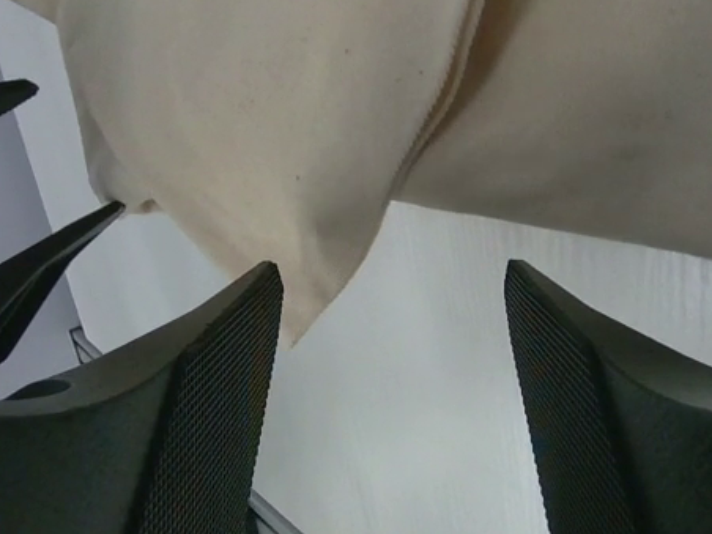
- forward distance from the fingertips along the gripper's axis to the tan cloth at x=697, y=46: 2.9 cm.
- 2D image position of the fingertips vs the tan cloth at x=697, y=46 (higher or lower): Lower.
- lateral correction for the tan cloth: 6.6 cm to the right.
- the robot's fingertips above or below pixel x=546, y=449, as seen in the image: Above.
